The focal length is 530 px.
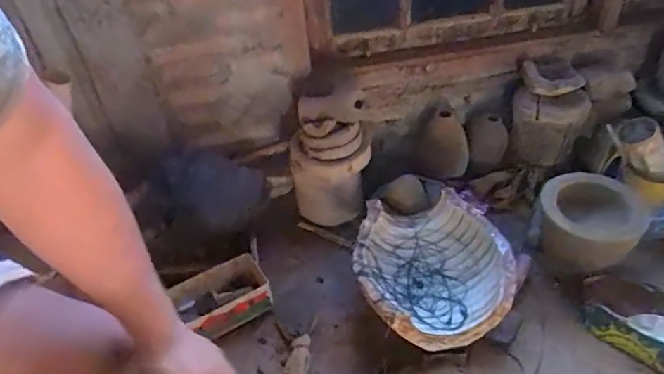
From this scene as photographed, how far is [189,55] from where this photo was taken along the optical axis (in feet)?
4.268

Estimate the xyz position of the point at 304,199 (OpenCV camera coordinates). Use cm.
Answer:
(-7.2, 3.2, 138.6)

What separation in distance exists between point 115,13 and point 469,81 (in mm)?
883

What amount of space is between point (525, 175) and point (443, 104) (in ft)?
0.919

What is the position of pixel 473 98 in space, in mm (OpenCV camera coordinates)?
(376, -236, 1417)

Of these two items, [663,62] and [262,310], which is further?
[663,62]

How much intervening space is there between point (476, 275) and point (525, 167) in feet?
1.211

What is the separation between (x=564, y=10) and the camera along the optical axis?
1.337 m

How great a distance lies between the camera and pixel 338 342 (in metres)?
1.141

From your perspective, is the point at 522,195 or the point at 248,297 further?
the point at 522,195

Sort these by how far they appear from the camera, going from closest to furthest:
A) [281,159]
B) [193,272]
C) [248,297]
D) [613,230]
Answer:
[613,230] → [248,297] → [193,272] → [281,159]

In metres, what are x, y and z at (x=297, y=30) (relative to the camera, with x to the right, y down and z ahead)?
(-0.085, -0.380, 1.297)

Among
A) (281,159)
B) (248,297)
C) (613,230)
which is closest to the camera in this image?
(613,230)

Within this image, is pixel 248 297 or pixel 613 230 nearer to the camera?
pixel 613 230

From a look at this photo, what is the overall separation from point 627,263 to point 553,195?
0.232m

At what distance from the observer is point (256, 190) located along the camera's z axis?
135.2 cm

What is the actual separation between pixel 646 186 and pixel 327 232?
2.538ft

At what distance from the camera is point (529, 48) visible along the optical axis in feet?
4.563

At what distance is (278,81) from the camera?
1.368 meters

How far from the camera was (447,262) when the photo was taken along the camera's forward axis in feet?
4.048

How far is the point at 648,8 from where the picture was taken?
4.755 ft

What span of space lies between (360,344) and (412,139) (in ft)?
1.964

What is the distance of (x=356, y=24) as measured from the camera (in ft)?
4.725
